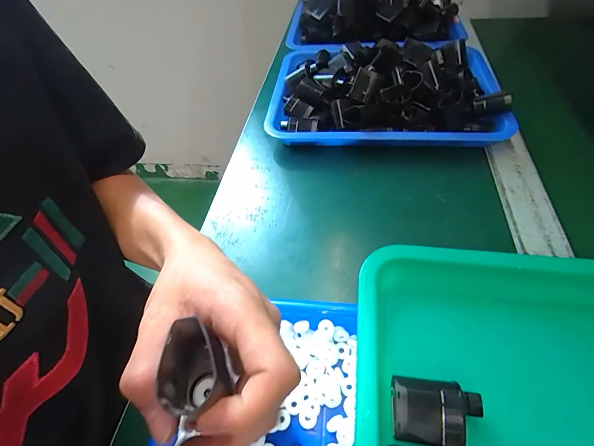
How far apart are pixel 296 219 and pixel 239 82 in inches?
42.07

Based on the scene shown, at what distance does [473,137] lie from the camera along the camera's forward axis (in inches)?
15.38

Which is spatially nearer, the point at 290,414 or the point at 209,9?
the point at 290,414

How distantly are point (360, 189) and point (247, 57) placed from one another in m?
1.000

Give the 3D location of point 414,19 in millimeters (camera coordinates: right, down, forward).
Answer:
(219, -378, 574)

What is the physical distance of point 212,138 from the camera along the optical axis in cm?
141.9

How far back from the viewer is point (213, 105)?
134.5 cm

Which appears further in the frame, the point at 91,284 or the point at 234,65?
the point at 234,65

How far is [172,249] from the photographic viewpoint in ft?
0.681

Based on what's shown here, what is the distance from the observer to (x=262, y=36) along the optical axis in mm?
1063

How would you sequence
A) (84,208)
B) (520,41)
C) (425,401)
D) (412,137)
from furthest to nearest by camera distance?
(520,41) > (412,137) > (84,208) > (425,401)

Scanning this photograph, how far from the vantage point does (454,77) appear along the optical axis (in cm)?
47.4

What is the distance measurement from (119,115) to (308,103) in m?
0.270

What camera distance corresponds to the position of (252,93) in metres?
1.252

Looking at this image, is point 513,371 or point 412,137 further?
point 412,137

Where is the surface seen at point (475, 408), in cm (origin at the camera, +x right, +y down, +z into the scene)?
(11.6, 12.1, 20.1)

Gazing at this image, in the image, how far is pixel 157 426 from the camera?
0.429 feet

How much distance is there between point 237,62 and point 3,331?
123.1cm

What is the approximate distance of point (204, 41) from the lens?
3.981 ft

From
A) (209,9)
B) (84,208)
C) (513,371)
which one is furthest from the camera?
(209,9)

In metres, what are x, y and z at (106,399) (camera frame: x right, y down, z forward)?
(-0.141, 0.130, 0.228)

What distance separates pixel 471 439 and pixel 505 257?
0.135 metres

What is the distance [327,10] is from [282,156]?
36.7 centimetres
